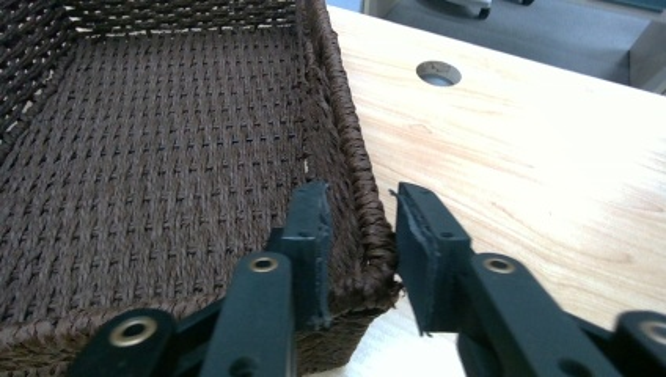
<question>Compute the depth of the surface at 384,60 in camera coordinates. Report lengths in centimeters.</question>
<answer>39.3 centimeters from the camera.</answer>
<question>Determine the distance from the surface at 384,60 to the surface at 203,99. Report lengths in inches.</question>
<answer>Roughly 8.1 inches.</answer>
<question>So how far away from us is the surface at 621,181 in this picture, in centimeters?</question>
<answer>28.8 centimeters.</answer>
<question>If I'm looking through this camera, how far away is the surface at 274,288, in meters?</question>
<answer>About 0.063 meters from the camera.</answer>
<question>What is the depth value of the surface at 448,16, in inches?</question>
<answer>Depth: 68.9 inches.</answer>
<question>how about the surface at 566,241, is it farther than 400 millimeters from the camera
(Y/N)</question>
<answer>N</answer>
